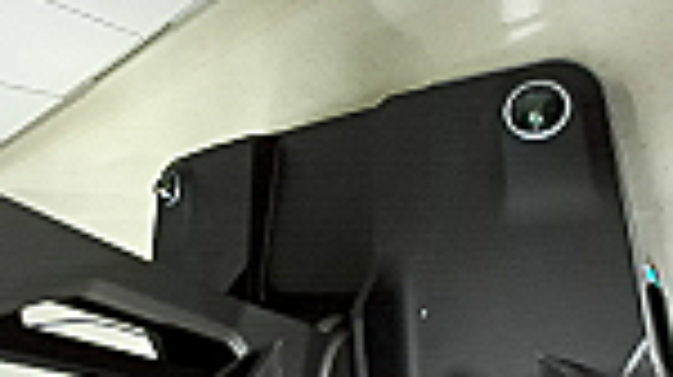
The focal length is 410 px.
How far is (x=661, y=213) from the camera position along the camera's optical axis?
0.52m

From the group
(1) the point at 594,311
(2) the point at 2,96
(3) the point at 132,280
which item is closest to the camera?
(3) the point at 132,280

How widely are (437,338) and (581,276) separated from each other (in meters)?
0.14

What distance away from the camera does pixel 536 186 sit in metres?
0.36

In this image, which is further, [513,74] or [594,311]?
[513,74]

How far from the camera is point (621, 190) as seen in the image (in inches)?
12.72

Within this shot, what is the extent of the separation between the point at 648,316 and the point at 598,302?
0.03 m

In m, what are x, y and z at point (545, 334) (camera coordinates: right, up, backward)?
(0.176, -0.123, -0.339)

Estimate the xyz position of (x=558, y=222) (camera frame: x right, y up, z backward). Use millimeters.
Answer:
(190, -29, -344)

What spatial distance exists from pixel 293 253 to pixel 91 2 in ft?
2.77

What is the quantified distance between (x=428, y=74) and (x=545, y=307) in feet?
1.58

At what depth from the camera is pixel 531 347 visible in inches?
13.51

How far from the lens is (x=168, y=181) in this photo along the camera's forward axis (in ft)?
2.11

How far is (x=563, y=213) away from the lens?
1.124 ft

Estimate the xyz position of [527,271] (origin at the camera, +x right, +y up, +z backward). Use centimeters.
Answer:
(16.7, -7.3, -35.3)

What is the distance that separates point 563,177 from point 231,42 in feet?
2.89

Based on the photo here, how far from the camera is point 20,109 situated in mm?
1459

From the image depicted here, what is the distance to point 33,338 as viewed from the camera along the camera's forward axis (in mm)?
274

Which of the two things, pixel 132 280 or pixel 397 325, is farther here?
pixel 397 325

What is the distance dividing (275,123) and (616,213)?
0.70 m

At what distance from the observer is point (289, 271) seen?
0.54 meters

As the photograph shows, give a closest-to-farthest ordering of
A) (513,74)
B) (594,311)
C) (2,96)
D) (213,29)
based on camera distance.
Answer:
(594,311)
(513,74)
(213,29)
(2,96)

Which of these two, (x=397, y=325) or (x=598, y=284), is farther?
(x=397, y=325)
